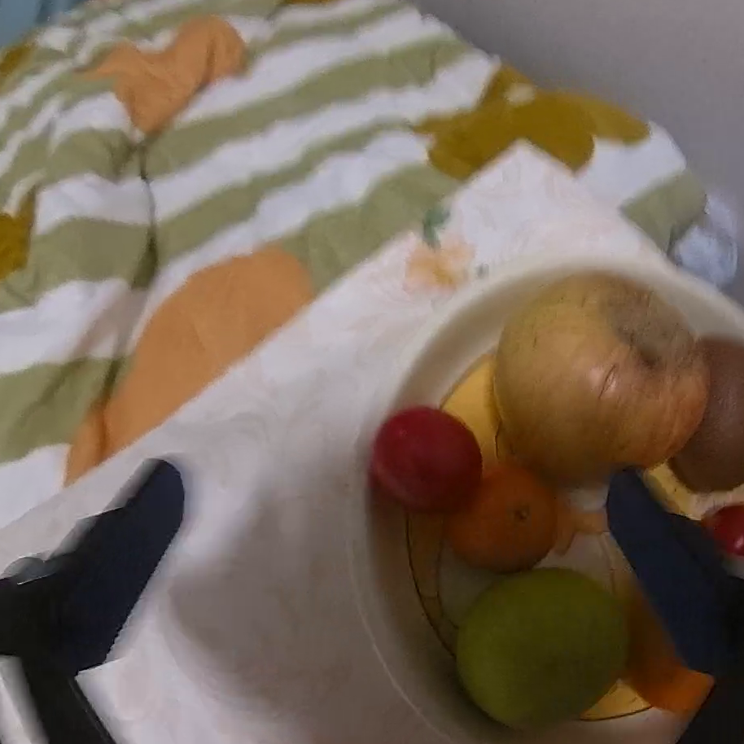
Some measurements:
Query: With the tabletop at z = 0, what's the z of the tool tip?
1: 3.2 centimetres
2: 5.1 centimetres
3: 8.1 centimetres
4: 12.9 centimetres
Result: 2
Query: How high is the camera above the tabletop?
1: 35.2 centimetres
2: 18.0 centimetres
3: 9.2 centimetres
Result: 2
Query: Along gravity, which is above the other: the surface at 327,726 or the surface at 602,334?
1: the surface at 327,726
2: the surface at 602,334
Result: 2
